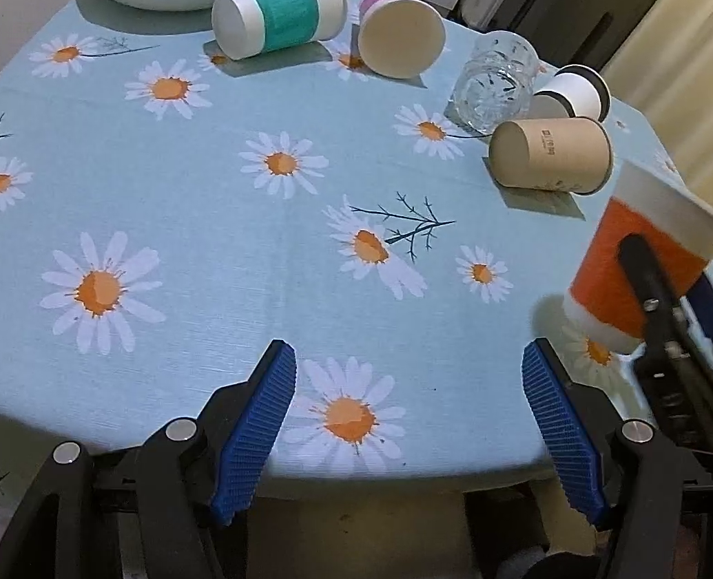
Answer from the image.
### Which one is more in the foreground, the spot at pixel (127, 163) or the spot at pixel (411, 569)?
The spot at pixel (127, 163).

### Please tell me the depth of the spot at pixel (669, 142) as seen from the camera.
Roughly 93.2 centimeters.

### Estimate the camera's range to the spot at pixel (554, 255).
Roughly 29.5 centimeters.

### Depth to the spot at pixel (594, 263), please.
Roughly 19.5 centimeters.

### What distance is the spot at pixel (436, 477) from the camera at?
Roughly 19.4 centimeters.

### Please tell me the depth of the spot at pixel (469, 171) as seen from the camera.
Roughly 31.0 centimeters.

